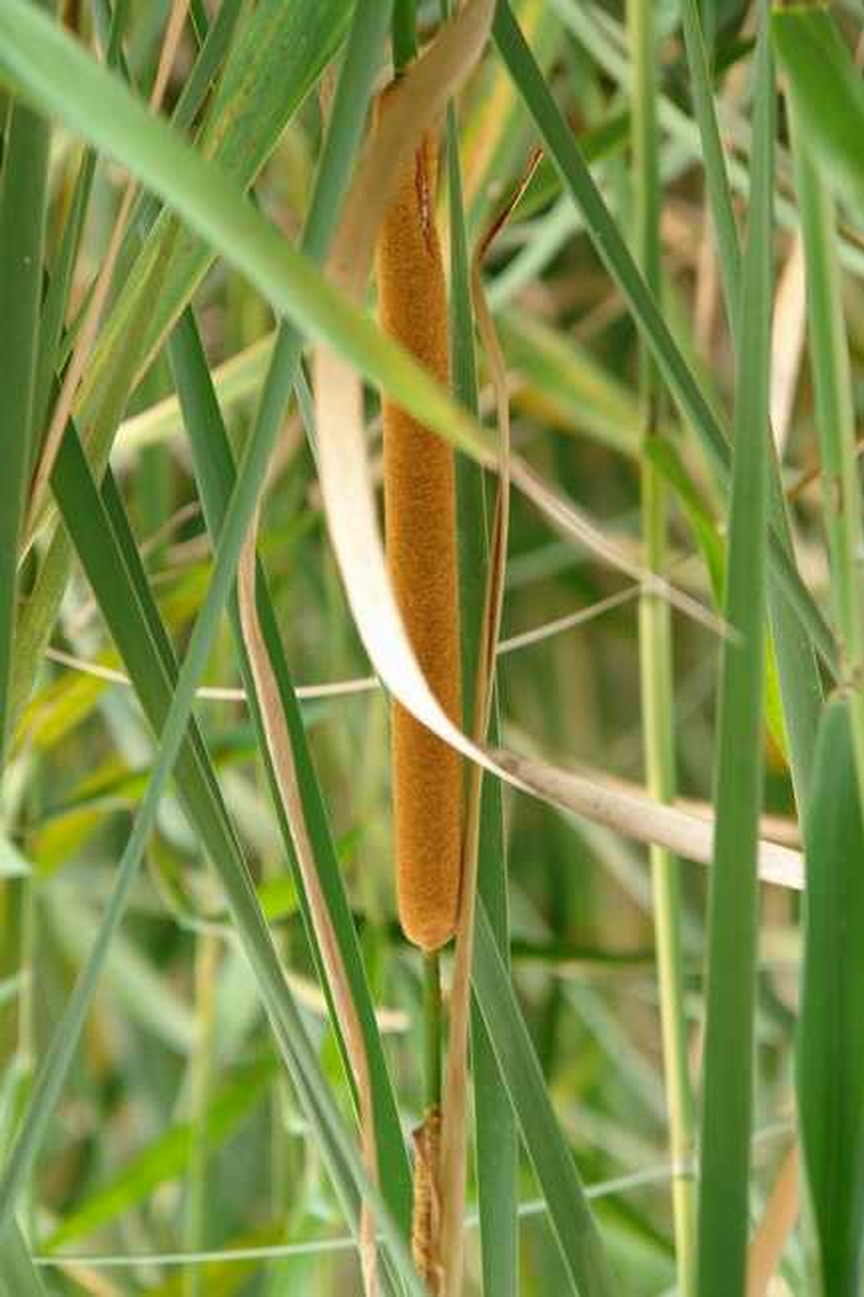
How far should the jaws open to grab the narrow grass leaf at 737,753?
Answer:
0.9 cm.
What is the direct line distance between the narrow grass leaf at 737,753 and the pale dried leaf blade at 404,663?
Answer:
8.0 cm.
